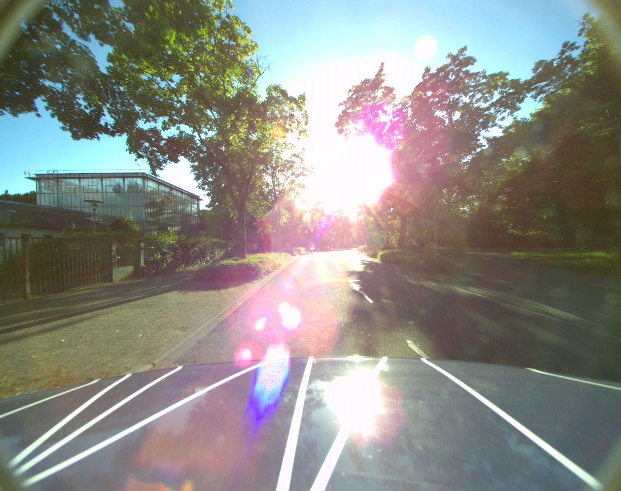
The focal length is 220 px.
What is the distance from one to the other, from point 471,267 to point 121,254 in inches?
709

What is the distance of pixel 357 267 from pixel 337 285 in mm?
5895

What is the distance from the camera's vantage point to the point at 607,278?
25.5ft

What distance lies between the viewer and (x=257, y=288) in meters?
8.32

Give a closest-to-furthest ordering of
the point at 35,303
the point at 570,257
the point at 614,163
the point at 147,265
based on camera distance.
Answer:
the point at 35,303 < the point at 147,265 < the point at 614,163 < the point at 570,257

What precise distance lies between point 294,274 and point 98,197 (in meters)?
35.7

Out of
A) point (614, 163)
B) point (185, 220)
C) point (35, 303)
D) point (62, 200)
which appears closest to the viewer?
point (35, 303)

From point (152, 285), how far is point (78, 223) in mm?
26188

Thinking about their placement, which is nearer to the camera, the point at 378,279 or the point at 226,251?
the point at 378,279

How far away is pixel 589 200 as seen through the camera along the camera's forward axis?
37.0 feet

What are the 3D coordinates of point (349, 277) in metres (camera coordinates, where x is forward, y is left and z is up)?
(10.15, -1.75, -1.37)

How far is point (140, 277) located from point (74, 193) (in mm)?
34195

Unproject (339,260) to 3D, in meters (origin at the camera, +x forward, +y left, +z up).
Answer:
(20.31, -2.55, -1.15)

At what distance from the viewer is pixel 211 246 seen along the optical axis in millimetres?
16277

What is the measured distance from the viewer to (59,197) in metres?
30.6

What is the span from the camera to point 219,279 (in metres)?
8.92

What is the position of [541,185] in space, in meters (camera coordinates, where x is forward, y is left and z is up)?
(13.21, -13.93, 3.76)

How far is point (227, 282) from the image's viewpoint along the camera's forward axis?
353 inches

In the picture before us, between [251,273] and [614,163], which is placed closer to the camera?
[251,273]

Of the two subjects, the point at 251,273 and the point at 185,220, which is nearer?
the point at 251,273

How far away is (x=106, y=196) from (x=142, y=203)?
16.2 feet

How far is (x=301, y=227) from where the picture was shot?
64196 mm

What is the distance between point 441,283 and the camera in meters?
8.51
